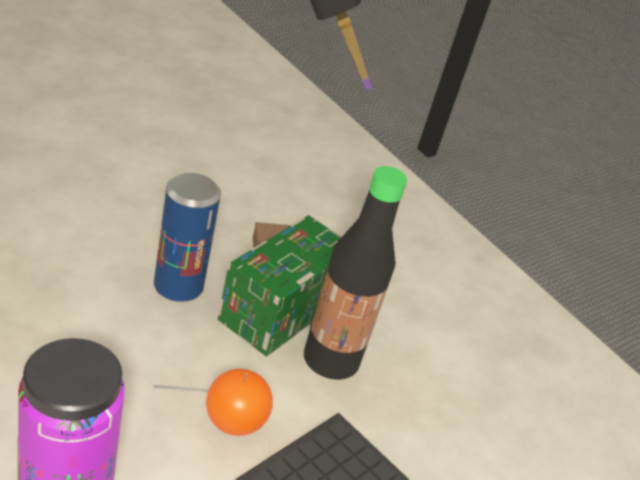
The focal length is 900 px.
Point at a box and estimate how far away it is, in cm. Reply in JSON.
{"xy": [277, 285], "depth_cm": 86.6}
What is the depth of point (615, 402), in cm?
95.9
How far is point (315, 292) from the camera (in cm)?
91.2
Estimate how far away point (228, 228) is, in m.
1.045
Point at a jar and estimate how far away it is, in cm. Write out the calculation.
Pixel: (69, 412)
Edges: (18, 408), (122, 410)
Apparent size = sqrt((122 - 18)^2 + (410 - 408)^2) = 104 px
Physical size ≈ 7.2 cm
Depth = focal length * physical size / apparent size = 900 * 7.2 / 104 = 62.3 cm
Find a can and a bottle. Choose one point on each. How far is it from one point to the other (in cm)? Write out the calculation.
Can: pixel (186, 236), depth ≈ 87.3 cm
Bottle: pixel (356, 282), depth ≈ 81.7 cm
Difference in the image plane ≈ 16.8 cm
Depth difference = 87.3 - 81.7 = 5.6 cm
Distance = sqrt(difference in the image plane^2 + depth difference^2) = sqrt(16.8^2 + 5.6^2) = 17.7 cm
